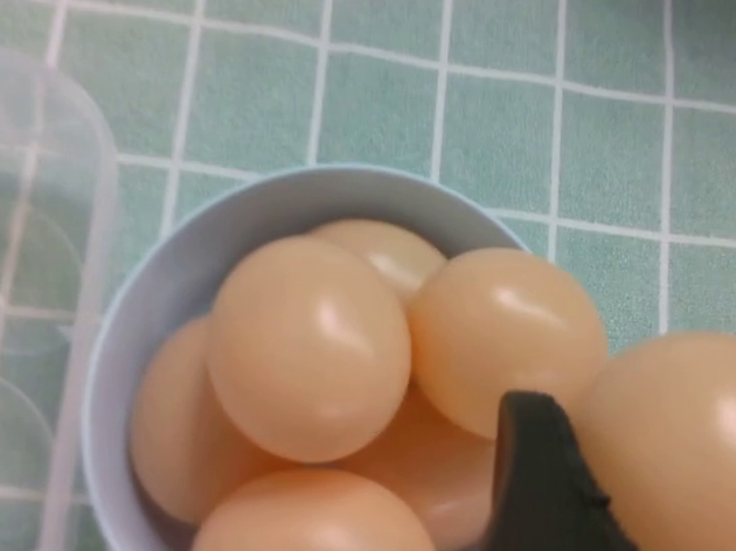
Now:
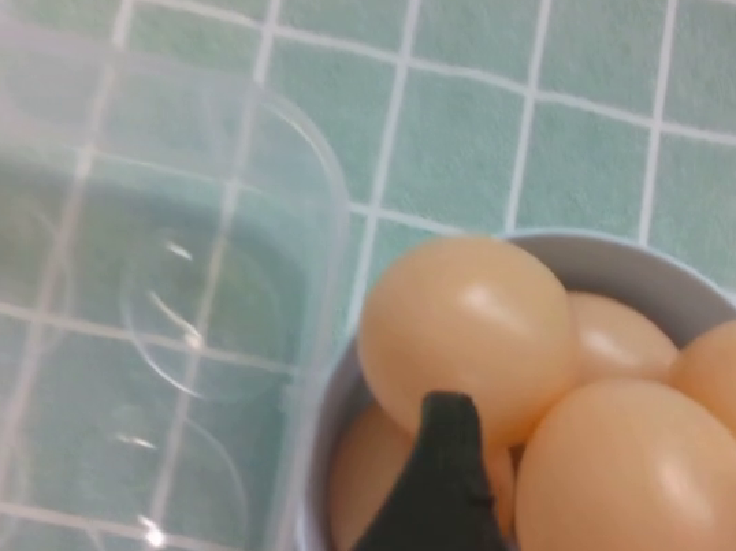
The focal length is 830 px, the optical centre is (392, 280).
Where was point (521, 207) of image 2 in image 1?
[320, 149]
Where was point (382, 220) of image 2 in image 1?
[184, 172]
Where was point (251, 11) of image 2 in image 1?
out of view
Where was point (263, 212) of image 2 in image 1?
[64, 173]
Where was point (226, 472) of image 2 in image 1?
[40, 422]
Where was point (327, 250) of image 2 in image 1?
[131, 205]
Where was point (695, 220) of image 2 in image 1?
[484, 151]
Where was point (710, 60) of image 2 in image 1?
[489, 5]
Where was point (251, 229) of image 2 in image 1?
[52, 190]
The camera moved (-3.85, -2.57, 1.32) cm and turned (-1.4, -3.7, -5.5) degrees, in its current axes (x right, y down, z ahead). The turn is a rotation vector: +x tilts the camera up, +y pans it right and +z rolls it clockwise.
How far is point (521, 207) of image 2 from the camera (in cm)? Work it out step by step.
Same point in image 1: (320, 149)
Lens distortion: small
Without the rotation = (320, 149) rotated by (1.4, 3.7, 5.5) degrees = (387, 125)
Disparity in x = 387 - 521 = -134 px
Pixels from centre = 387 - 392 = -5 px
Depth = (focal length × move right - pixels from centre × move ahead) / disparity = (830 × (-3.85) - (-5) × 1.32) / (-134) = (-3195.5 - (-6.6)) / (-134) = -3188.9 / (-134) = 23.8 cm
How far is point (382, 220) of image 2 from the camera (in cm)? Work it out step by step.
Same point in image 1: (184, 172)
Lens distortion: small
Without the rotation = (184, 172) rotated by (1.4, 3.7, 5.5) degrees = (251, 136)
Disparity in x = 251 - 382 = -131 px
Pixels from centre = 251 - 392 = -141 px
Depth = (focal length × move right - pixels from centre × move ahead) / disparity = (830 × (-3.85) - (-141) × 1.32) / (-131) = (-3195.5 - (-186.12)) / (-131) = -3009.38 / (-131) = 23.0 cm
